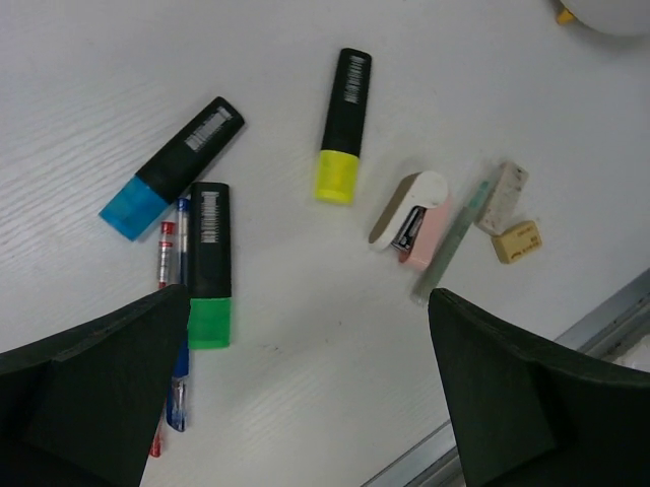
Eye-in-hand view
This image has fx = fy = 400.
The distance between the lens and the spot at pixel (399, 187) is 0.282 m.
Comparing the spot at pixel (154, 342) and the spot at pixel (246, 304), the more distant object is the spot at pixel (246, 304).
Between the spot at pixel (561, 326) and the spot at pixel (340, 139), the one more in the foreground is the spot at pixel (340, 139).
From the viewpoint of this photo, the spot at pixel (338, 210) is 0.277 m away.
